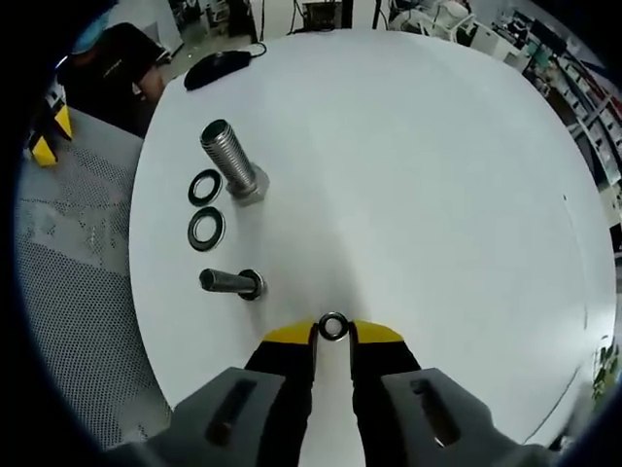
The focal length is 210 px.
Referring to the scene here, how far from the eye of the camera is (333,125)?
6.55 inches

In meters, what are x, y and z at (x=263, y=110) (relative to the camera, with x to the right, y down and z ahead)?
(-0.058, -0.126, 0.176)

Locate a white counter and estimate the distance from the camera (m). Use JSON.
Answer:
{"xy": [437, 175], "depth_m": 0.150}

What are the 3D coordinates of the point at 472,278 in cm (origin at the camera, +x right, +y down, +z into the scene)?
(11.9, 3.5, 12.6)

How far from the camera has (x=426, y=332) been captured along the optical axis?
0.117 metres

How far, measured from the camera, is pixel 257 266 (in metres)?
0.133

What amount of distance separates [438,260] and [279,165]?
0.463 ft

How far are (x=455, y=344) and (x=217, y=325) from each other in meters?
0.176

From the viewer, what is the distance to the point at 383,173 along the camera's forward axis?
15.1 centimetres

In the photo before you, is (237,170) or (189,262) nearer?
(237,170)

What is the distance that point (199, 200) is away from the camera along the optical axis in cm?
14.8

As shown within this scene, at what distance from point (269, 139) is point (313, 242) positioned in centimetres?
10.1

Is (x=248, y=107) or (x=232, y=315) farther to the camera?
(x=248, y=107)

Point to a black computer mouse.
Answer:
(219, 68)

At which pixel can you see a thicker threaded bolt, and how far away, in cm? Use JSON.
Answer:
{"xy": [232, 161], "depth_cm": 10.3}

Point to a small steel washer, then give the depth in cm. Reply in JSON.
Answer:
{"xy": [334, 326], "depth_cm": 11.8}

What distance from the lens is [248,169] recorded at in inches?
4.68

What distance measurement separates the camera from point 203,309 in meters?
0.125

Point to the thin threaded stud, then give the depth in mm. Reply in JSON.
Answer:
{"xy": [232, 282], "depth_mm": 86}

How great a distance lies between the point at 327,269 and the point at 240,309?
6.6 cm

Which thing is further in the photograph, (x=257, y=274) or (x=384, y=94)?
(x=384, y=94)

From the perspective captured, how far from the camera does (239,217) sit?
0.143 metres
